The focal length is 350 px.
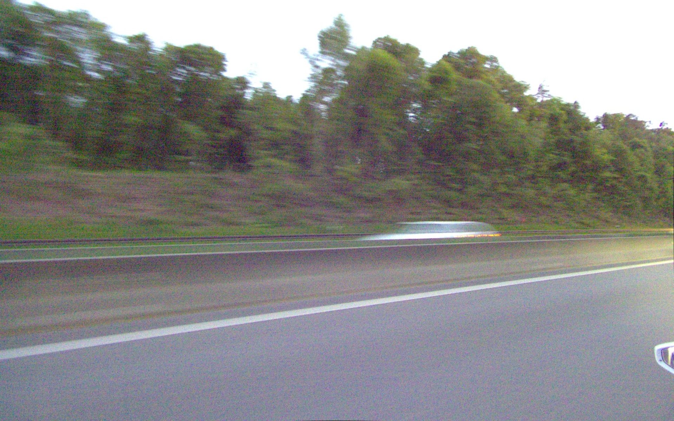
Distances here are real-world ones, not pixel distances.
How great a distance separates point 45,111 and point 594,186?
97.3m

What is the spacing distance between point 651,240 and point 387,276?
13.5 metres

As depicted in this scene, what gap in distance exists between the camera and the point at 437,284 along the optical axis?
740 cm

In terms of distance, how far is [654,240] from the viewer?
1411 cm

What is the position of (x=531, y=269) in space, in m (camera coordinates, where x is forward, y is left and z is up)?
(9.33, -5.19, -1.46)

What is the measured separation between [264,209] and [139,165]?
39822 mm

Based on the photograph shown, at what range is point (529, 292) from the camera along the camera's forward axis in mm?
6943

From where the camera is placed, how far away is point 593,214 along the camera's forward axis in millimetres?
65750

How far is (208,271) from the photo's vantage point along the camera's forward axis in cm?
525

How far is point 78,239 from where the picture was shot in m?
21.6

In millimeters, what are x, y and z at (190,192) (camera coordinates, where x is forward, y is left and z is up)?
(30965, 13365, 1758)

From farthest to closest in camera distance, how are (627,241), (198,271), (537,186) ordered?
(537,186), (627,241), (198,271)

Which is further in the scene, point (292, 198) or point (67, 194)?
point (292, 198)

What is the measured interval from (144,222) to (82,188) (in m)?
6.69

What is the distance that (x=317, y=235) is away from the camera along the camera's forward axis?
2706 cm

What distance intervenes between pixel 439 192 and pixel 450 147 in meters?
6.89

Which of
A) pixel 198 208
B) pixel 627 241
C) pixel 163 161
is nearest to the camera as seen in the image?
pixel 627 241

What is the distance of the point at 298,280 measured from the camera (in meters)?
5.98

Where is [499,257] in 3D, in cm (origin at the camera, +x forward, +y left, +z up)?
(888, -410, -111)

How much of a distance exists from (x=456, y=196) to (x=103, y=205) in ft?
131

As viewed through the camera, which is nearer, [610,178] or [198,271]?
[198,271]

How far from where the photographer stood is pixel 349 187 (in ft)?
137

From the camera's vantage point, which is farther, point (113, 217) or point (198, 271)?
point (113, 217)
